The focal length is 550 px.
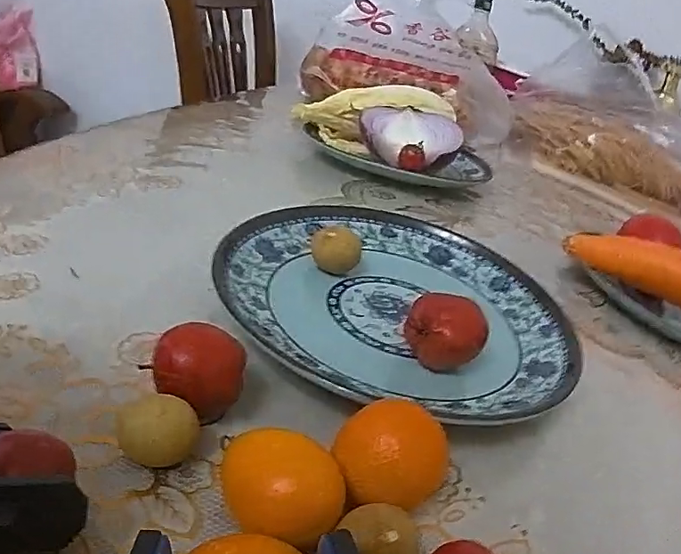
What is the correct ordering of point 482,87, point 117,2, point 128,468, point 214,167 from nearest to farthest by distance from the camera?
point 128,468 < point 214,167 < point 482,87 < point 117,2

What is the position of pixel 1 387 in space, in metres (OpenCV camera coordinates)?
(-0.123, 0.036, 0.170)

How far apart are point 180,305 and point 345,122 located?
0.30 meters

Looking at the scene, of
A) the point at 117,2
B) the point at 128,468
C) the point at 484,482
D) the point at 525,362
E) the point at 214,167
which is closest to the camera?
the point at 128,468

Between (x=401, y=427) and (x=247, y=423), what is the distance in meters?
0.06

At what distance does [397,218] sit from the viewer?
1.071ft

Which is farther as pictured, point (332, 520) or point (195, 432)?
point (195, 432)

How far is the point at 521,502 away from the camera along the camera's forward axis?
6.95 inches

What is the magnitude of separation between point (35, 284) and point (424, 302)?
17.8 centimetres

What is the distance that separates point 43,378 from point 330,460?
11.6cm

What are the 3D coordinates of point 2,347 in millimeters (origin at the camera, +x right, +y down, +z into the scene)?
(-135, 23, 189)

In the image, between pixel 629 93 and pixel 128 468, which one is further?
pixel 629 93

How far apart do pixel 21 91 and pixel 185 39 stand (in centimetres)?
106.8

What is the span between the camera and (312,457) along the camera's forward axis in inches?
5.32

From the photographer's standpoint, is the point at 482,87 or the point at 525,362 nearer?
the point at 525,362

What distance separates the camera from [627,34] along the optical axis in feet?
3.37

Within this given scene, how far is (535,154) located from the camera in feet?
2.28

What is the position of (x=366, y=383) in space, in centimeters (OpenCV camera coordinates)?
(1.0, 4.0, 20.5)

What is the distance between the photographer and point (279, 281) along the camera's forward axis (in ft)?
0.85

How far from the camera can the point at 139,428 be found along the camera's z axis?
5.83 inches

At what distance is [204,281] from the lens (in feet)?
0.85

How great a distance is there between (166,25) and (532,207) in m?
1.27

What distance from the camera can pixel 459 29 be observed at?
2.939ft
